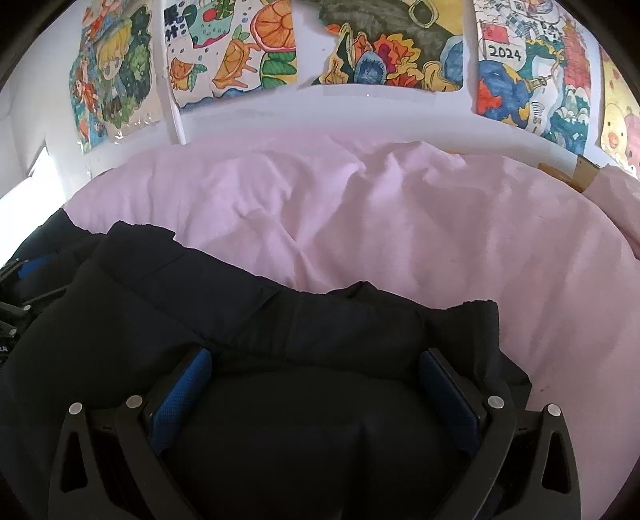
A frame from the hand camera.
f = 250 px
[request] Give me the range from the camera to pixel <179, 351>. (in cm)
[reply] 10.5 cm
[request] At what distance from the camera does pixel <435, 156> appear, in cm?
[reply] 23.8 cm
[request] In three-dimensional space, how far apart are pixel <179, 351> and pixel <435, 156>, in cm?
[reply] 30.5 cm
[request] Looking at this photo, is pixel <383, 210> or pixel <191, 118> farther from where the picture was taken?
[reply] Pixel <191, 118>
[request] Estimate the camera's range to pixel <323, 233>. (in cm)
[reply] 20.6 cm
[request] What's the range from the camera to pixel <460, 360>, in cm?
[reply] 9.1 cm
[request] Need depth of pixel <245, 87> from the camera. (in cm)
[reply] 31.3 cm
